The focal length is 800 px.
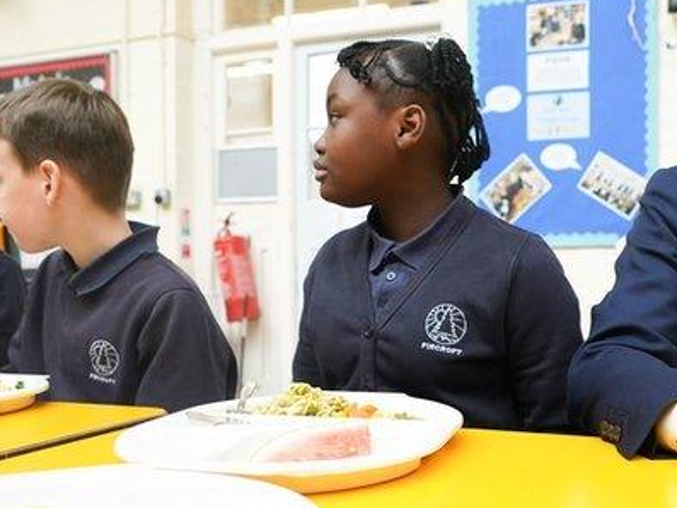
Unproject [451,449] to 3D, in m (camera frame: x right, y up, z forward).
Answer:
(0.15, -0.25, 1.00)

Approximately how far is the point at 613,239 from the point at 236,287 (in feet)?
6.74

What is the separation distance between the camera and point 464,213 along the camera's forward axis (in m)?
1.71

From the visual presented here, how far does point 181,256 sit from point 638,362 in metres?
3.89

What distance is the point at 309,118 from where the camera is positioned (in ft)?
15.0

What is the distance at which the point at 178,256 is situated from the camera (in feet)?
15.5

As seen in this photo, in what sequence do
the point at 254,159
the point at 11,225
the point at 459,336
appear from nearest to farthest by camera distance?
the point at 459,336
the point at 11,225
the point at 254,159

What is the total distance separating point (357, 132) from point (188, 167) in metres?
3.21

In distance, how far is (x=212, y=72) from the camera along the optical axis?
4.88m

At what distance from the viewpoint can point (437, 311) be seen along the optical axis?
1573 mm

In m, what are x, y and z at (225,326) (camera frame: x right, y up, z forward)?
(-0.63, -0.42, 4.63)

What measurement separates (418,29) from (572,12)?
0.87 metres

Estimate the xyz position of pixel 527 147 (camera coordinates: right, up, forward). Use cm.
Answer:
(91, 50, 378)

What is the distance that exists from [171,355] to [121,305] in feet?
0.59

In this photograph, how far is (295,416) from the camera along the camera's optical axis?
1054mm

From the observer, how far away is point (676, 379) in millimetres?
984

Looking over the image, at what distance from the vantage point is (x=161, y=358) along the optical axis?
1.63 metres

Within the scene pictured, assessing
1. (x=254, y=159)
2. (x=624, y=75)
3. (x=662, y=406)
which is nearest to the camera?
(x=662, y=406)

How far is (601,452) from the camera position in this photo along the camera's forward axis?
954 millimetres

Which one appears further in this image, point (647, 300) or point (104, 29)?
point (104, 29)

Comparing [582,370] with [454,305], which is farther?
[454,305]

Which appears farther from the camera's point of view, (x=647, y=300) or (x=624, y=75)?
(x=624, y=75)

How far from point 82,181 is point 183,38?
3.11m
